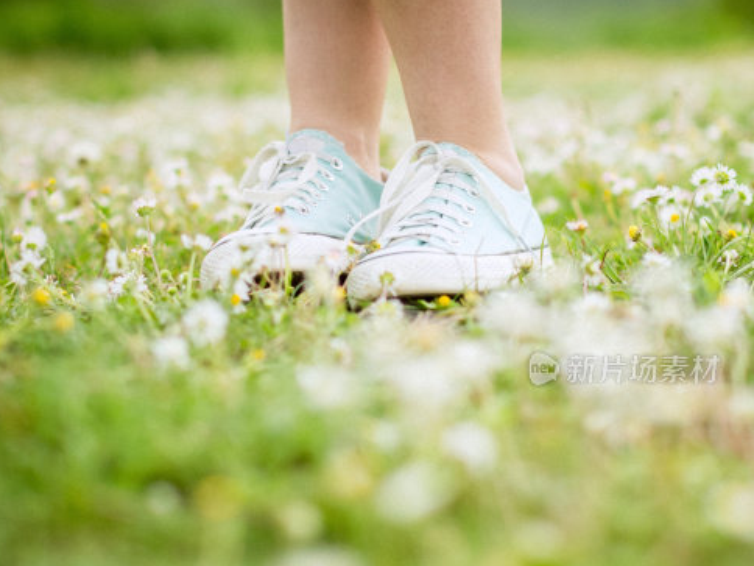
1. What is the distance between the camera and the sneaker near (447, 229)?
Around 1.23 metres
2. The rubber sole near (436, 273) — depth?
Around 1.19 metres
